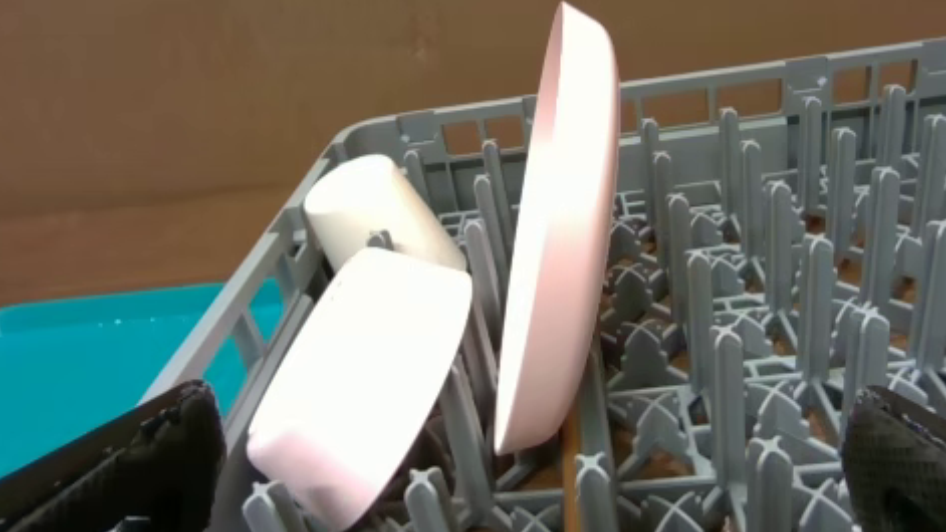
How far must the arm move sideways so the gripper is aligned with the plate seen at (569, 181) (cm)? right 1.1 cm
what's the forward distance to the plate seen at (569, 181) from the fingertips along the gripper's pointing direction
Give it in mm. ~111 mm
